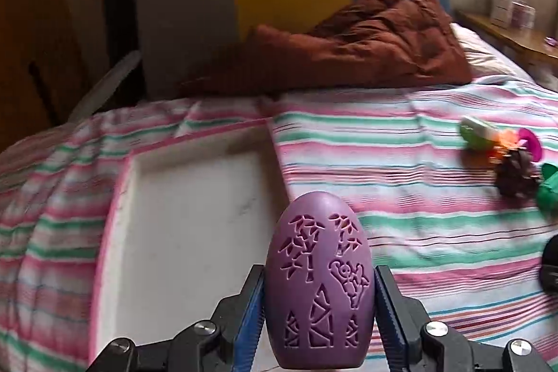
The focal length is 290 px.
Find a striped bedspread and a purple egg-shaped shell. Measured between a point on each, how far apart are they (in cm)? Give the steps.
Striped bedspread: pixel (398, 156), depth ≈ 35.1 cm
Purple egg-shaped shell: pixel (318, 290), depth ≈ 9.3 cm
Gap across the image ≈ 12.4 cm
Depth gap = 35.1 − 9.3 = 25.8 cm
Straight-line distance = √(gap across the image² + depth gap²) = √(12.4² + 25.8²) = 28.6 cm
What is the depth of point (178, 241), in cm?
26.2
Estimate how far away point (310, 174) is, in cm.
32.4
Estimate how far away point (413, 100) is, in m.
0.44
